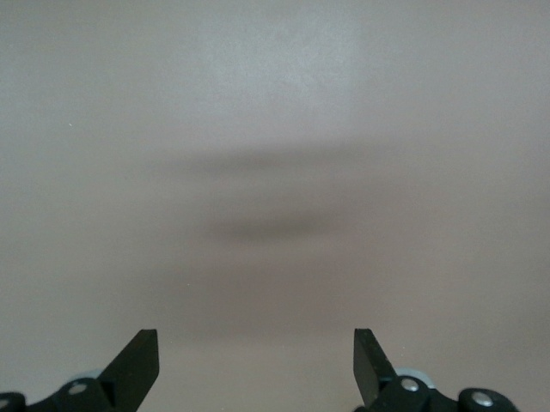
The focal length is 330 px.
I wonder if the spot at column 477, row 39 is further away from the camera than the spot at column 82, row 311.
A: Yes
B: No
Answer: B
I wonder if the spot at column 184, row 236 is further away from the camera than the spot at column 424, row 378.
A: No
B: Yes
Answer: A
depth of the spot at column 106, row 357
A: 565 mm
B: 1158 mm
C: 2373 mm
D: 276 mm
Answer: A
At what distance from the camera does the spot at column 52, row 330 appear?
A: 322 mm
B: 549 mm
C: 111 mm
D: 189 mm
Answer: B
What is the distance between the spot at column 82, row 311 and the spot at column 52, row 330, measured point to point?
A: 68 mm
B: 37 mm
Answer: A
